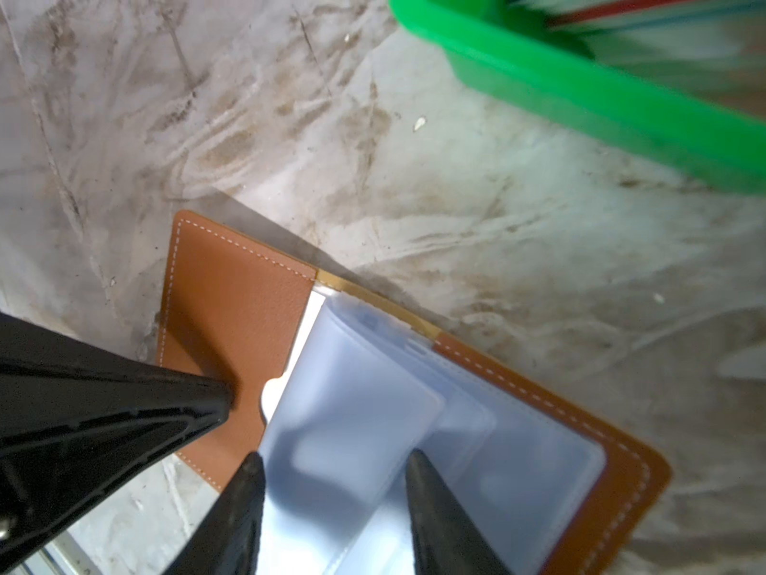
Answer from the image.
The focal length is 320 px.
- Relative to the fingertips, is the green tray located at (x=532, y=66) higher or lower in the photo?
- higher
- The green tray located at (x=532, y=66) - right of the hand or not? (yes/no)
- yes
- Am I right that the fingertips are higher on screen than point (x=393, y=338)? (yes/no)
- no
